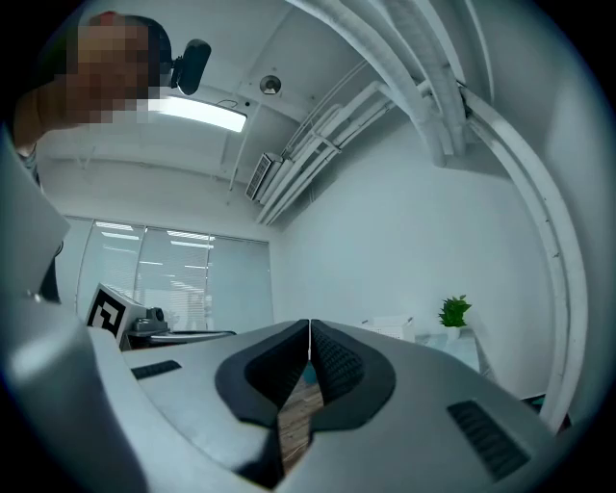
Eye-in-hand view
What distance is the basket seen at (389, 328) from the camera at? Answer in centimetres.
About 75.4 centimetres
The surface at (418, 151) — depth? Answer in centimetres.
About 100.6 centimetres
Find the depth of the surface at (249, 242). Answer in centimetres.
About 261.3 centimetres
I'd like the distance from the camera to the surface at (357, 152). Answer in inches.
About 63.2 inches
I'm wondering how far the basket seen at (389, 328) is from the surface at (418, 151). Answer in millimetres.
About 1480 millimetres
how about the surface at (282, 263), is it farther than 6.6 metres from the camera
No
